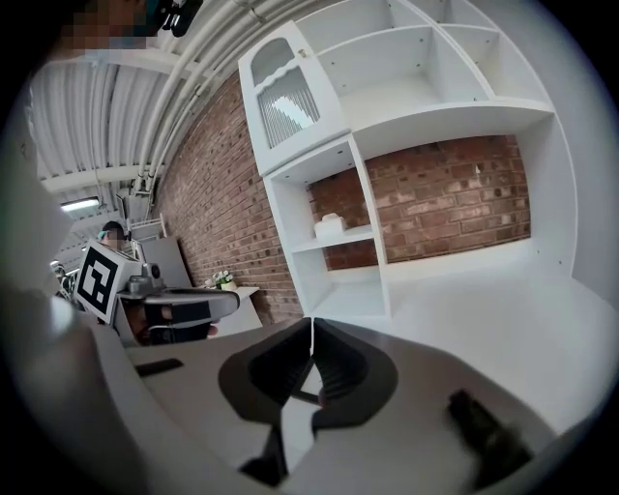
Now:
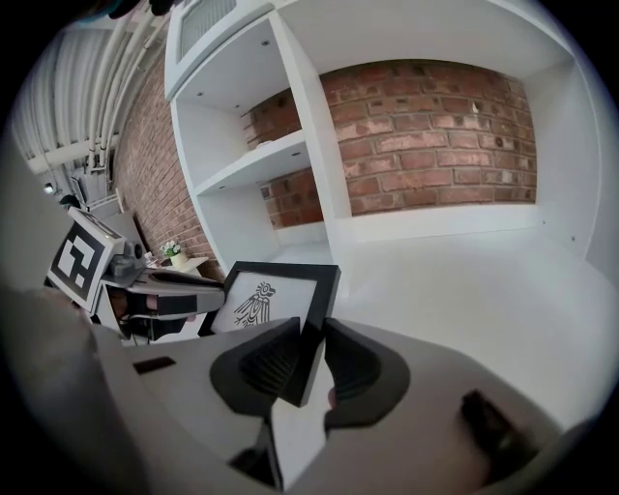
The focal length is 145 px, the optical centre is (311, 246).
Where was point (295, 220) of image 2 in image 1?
[341, 264]
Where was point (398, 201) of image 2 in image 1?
[420, 250]
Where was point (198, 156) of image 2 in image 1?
[289, 224]
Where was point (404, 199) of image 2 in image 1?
[424, 248]
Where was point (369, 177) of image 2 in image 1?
[399, 233]
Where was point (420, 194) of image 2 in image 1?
[436, 244]
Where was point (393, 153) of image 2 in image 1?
[415, 216]
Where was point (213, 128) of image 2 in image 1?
[293, 200]
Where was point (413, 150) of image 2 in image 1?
[430, 212]
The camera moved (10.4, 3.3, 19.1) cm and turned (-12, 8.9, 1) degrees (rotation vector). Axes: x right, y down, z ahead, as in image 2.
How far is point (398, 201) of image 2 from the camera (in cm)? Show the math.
Same point in image 1: (420, 250)
Lens distortion: too large to triangulate
Depth ~ 42.0 cm
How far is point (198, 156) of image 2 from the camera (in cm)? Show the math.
Same point in image 1: (289, 224)
Lens distortion: too large to triangulate
Depth ~ 24.8 cm
